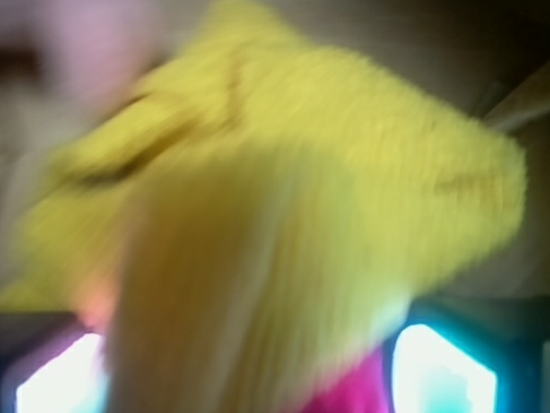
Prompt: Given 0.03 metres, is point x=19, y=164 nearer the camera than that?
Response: Nope

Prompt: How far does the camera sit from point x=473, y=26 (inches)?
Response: 4 inches

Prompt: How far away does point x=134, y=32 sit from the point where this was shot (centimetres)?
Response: 8 centimetres

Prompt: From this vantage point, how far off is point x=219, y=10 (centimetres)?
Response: 8 centimetres

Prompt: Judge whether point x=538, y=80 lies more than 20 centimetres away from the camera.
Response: Nope

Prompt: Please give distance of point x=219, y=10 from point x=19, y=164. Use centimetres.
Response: 6 centimetres

